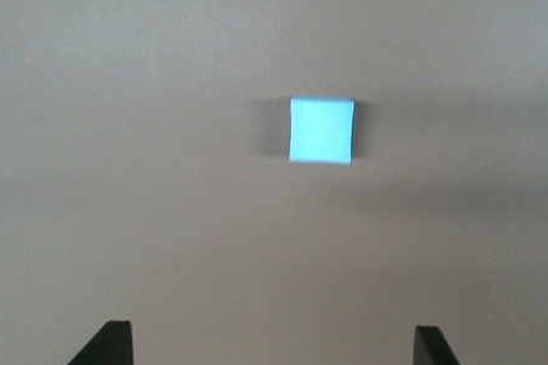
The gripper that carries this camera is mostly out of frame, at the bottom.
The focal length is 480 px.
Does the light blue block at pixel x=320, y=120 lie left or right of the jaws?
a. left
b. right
b
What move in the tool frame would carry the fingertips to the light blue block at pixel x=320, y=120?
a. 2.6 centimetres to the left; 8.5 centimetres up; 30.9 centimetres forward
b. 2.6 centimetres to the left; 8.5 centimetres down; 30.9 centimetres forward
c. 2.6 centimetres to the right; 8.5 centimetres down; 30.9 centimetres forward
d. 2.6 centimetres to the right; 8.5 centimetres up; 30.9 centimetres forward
d
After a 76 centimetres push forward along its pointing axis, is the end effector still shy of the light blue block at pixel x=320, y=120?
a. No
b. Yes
a
